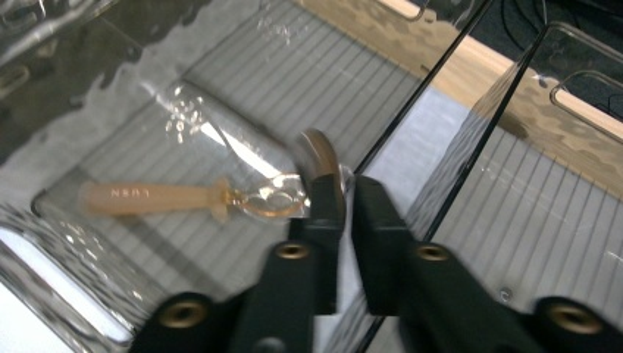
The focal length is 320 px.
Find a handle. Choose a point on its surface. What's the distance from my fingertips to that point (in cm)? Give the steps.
Where the fingertips would meet: pixel (336, 195), depth ~ 11.2 cm
Handle: pixel (119, 199), depth ~ 18.0 cm
Forward = object depth - fingertip depth = 18.0 - 11.2 = 6.8 cm
Right of the fingertips ~ -11.7 cm
Down from the fingertips ~ 0.6 cm
Total distance = sqrt(forward**2 + right**2 + down**2) = sqrt(6.8**2 + (-11.7)**2 + 0.6**2) = 13.5 cm
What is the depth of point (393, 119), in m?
0.235
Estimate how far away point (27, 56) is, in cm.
14.4
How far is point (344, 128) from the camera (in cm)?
22.9
